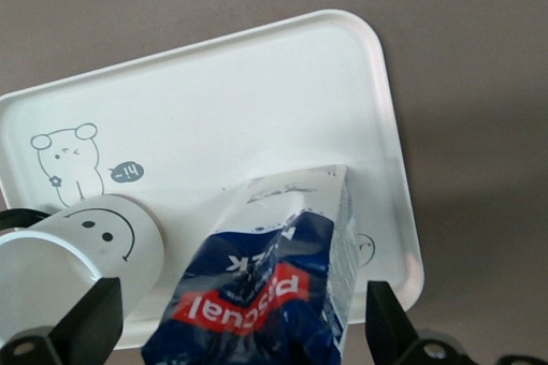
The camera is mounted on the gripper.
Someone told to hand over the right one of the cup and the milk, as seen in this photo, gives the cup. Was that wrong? yes
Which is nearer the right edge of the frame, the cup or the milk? the milk
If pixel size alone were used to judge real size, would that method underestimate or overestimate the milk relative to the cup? overestimate
